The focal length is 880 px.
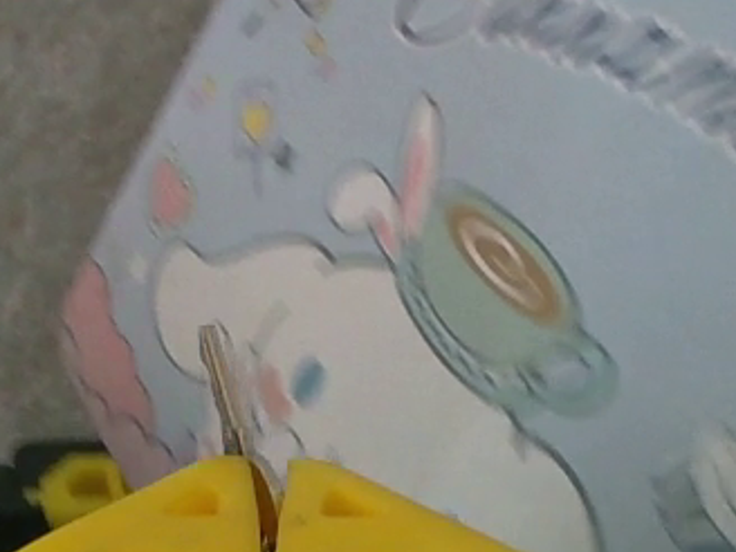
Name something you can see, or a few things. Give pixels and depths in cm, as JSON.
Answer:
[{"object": "key", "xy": [218, 396], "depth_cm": 16.1}]

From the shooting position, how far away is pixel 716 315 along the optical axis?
4.21 inches

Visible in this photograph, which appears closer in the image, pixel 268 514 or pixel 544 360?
pixel 268 514

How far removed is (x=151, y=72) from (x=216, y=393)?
19.8cm

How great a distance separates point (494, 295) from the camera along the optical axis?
0.127 meters

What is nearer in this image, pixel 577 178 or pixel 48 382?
pixel 577 178

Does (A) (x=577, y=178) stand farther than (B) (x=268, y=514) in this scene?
Yes

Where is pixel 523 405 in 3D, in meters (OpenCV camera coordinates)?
(0.020, 0.017, 0.122)

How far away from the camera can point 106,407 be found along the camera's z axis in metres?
0.184

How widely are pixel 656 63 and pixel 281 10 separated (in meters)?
0.077

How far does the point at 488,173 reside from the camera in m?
0.130

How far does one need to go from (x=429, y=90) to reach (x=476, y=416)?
1.98 inches

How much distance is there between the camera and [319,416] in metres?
0.145

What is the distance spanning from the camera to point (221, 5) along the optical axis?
177 millimetres

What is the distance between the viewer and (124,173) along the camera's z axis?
1.067ft

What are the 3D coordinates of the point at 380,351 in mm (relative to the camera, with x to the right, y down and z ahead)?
(2, 11, 139)

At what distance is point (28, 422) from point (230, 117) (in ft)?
0.726

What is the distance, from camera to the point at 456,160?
134mm
